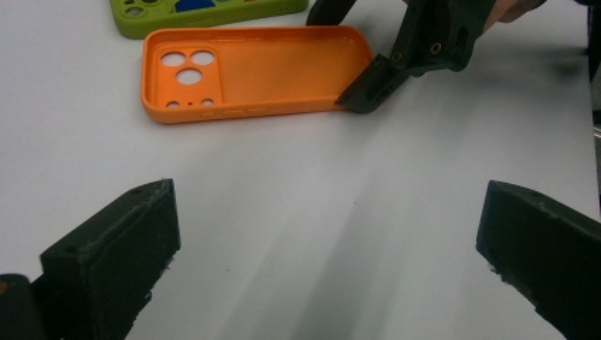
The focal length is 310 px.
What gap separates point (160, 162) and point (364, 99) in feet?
0.399

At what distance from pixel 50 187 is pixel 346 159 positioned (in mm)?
157

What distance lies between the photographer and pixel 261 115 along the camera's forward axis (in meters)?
0.190

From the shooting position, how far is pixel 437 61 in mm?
152

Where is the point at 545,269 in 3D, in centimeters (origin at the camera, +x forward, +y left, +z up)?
(6.9, -5.5, -2.2)

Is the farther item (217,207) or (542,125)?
(542,125)

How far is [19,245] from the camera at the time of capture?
13.9 centimetres

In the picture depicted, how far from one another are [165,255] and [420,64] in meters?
0.147

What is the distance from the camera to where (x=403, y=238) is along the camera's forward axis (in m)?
0.159

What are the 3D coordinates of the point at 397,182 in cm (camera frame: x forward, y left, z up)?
(17.7, -5.6, -0.7)

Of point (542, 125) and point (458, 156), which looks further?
point (542, 125)

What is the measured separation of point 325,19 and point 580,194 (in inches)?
8.05

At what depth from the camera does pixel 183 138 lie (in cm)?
17.8

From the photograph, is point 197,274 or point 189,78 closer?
point 197,274

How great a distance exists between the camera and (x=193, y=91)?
0.638 feet

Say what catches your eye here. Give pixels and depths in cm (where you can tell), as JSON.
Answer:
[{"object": "orange phone case", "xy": [270, 70], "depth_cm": 21.3}, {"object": "green phone case", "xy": [206, 12]}]

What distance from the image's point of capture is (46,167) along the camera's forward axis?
0.525 feet

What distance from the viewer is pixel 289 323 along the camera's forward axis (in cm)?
13.3
